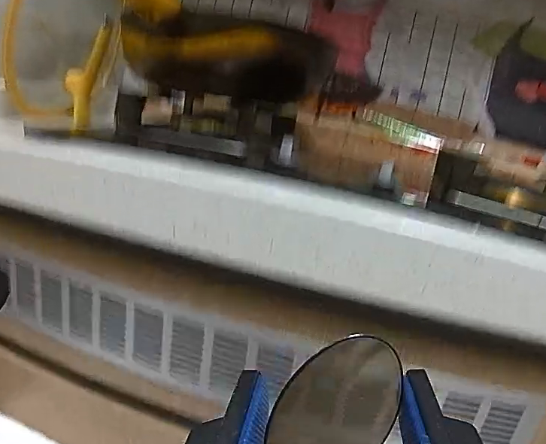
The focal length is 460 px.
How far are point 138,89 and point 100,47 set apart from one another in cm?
16.0

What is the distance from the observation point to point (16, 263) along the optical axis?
41.7cm

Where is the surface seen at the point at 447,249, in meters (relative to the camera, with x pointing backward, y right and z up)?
(-0.276, 0.109, -0.016)

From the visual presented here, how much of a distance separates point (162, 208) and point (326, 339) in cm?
15.4

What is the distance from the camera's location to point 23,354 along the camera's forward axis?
0.455 metres

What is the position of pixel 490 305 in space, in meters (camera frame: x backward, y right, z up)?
(-0.273, 0.140, -0.053)

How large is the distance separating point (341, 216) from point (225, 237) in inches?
3.22

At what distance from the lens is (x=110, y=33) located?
2.244 feet

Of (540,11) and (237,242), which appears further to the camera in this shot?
(540,11)

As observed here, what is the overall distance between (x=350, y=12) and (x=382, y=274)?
2.276 ft

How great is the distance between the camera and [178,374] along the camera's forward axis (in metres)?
0.380

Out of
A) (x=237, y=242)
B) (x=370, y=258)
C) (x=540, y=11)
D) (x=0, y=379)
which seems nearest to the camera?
(x=370, y=258)

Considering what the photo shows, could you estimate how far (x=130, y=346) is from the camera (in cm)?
38.9

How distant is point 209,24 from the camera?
0.482m

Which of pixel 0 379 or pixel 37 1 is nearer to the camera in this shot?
pixel 0 379

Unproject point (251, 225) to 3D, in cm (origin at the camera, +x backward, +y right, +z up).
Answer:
(-31.1, -1.4, -0.2)

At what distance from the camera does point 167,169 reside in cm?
32.7

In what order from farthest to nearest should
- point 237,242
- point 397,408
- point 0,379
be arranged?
point 0,379
point 237,242
point 397,408

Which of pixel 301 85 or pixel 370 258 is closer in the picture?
pixel 370 258

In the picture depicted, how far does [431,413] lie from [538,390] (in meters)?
0.273

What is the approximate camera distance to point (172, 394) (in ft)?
1.267

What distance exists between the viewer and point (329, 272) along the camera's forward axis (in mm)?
301

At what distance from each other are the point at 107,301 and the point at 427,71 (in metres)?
0.692
